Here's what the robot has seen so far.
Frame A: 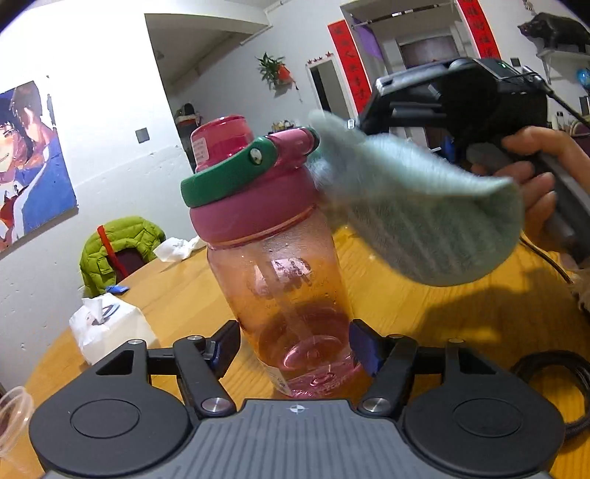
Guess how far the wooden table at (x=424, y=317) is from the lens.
about 0.27 metres

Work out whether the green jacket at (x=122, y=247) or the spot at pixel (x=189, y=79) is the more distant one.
the spot at pixel (x=189, y=79)

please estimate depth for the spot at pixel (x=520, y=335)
about 0.19 metres

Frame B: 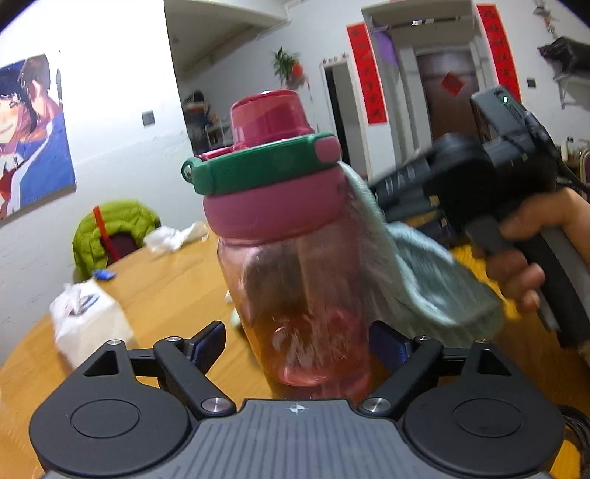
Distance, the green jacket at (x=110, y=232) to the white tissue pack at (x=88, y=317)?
about 1.48 metres

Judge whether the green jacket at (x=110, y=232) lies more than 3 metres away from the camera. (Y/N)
N

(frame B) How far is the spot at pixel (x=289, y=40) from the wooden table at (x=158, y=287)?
about 4.24 metres

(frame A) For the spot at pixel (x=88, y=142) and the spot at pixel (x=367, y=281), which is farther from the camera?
the spot at pixel (x=88, y=142)

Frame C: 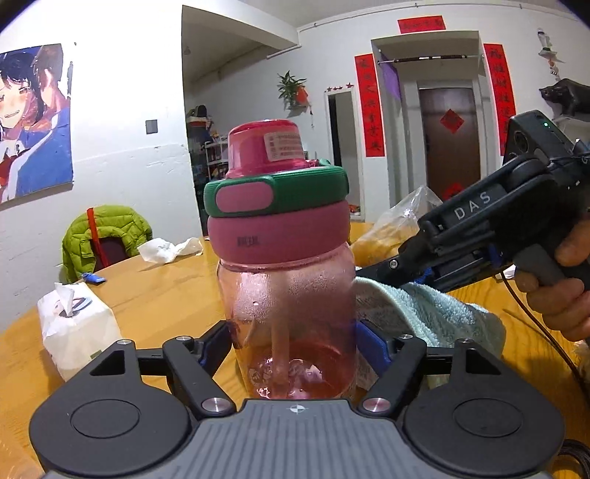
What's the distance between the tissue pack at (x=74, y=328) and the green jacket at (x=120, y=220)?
about 1.55 metres

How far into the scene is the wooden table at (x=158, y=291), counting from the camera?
about 0.52 metres

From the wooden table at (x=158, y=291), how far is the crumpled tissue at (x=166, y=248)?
about 0.22 metres

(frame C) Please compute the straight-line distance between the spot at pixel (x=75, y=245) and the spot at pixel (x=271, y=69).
about 3.91 metres

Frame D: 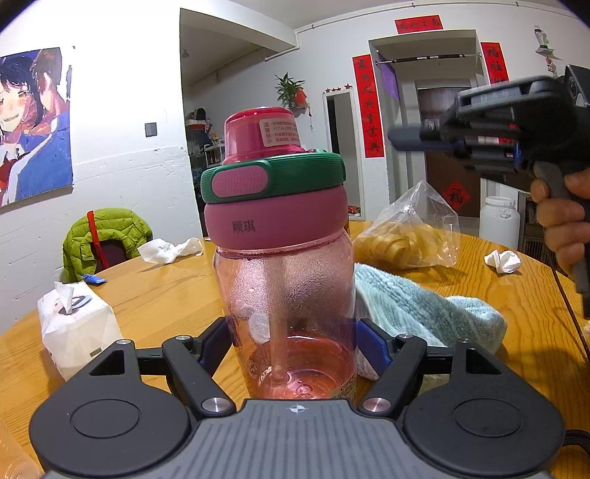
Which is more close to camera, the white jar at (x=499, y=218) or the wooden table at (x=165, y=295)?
the wooden table

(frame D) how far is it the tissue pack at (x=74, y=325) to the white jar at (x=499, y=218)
about 2.80 metres

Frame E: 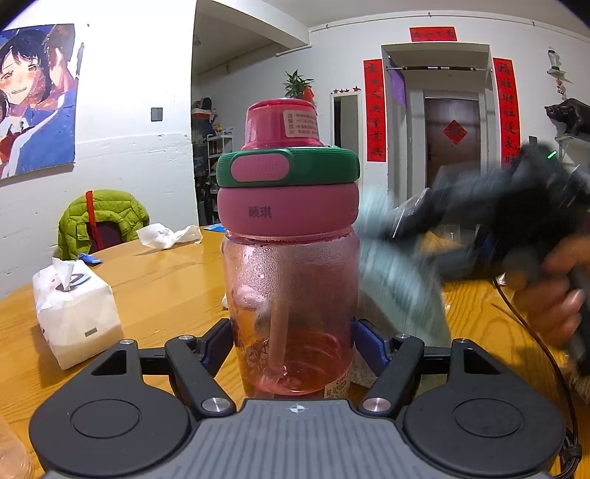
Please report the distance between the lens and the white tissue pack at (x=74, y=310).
about 0.23 metres

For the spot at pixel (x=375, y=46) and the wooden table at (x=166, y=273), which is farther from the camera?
the spot at pixel (x=375, y=46)

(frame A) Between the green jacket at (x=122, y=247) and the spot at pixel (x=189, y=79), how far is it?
about 4.33 metres

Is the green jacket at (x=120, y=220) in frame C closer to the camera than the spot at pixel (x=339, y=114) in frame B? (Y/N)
Y

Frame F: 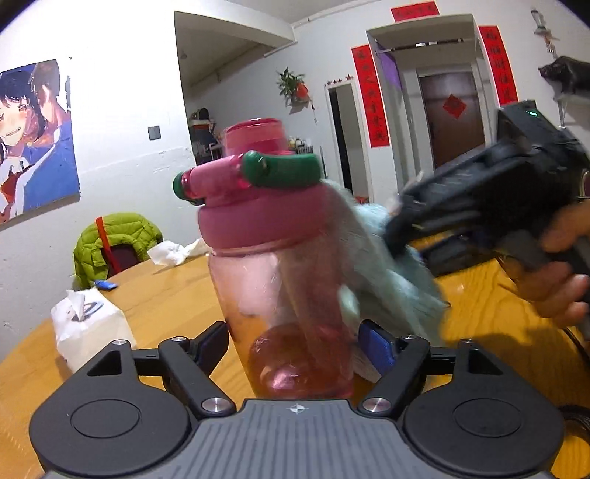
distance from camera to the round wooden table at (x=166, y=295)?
about 0.53 metres

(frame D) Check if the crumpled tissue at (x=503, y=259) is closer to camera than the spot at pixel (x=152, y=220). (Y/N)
Y

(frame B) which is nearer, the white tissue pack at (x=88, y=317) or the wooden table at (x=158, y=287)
the white tissue pack

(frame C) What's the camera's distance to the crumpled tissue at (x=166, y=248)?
about 0.70 metres

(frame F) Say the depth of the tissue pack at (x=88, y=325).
about 0.26 metres

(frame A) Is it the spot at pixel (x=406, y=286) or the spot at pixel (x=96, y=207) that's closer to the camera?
the spot at pixel (x=406, y=286)

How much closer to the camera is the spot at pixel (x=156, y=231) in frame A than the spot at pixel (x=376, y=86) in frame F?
1.26 metres

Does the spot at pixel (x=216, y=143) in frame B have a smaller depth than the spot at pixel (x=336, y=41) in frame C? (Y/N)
N

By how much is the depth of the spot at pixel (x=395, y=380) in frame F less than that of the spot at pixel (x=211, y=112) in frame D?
4.27 metres

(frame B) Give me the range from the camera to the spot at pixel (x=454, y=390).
about 0.06 metres

